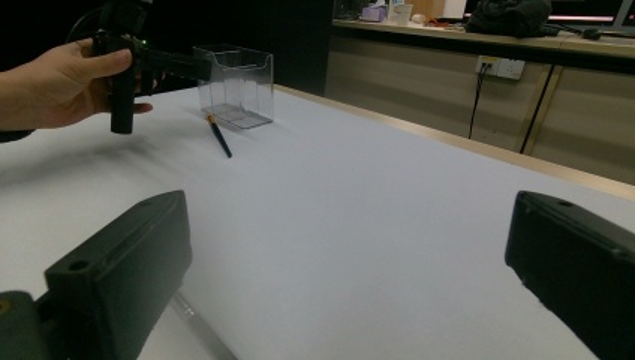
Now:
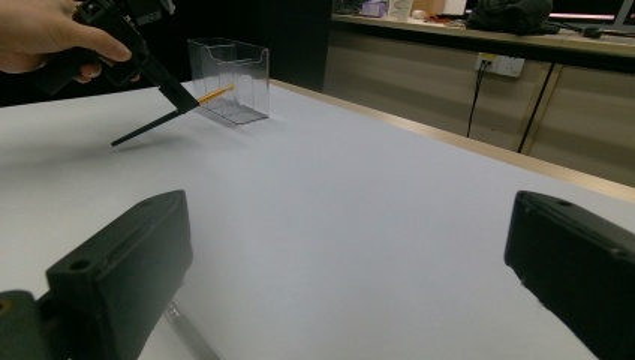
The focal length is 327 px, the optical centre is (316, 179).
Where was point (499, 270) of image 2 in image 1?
[500, 271]
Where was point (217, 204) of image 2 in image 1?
[226, 207]
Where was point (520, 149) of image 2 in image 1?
[522, 150]
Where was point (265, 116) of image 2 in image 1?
[270, 120]
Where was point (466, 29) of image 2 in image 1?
[466, 32]
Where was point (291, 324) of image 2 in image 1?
[301, 322]
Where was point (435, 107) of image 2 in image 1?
[436, 110]
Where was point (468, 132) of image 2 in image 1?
[469, 134]
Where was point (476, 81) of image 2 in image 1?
[477, 84]
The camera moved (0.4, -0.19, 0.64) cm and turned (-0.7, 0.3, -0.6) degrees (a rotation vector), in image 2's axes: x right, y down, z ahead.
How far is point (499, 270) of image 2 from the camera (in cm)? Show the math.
Match in image 1: (500, 271)
Lens distortion: small
With the camera's turn undone = (500, 271) rotated by (0.7, -0.3, 0.6) degrees = (496, 268)
Shift in x = 496 − 499 = -3 px, too small to triangulate
Depth ≈ 24.5 cm
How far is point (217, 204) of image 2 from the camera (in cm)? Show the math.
Match in image 1: (226, 207)
Lens distortion: small
With the camera's turn undone = (226, 207) rotated by (0.7, -0.3, 0.6) degrees = (224, 202)
Shift in x = 224 − 217 = 7 px, too small to triangulate
Depth ≈ 30.3 cm
